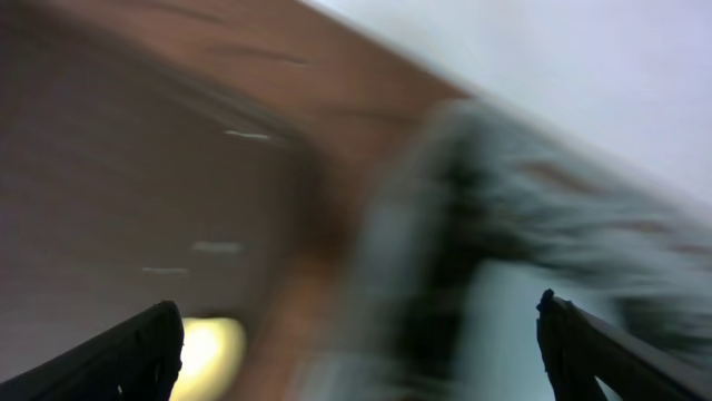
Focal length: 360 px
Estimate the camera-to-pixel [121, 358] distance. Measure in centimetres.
Around 7.2 centimetres.

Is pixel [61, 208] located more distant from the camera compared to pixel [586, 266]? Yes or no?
No.

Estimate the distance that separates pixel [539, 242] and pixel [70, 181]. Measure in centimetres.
Around 35.3 centimetres.

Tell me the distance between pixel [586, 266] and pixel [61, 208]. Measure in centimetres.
Around 39.1 centimetres.

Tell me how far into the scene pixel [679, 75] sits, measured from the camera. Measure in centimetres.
Around 28.4 centimetres.

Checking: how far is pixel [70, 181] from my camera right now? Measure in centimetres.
Around 24.2 centimetres.

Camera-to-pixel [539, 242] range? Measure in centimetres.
Around 29.8 centimetres.

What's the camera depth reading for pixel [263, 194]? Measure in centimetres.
Around 26.7 centimetres.

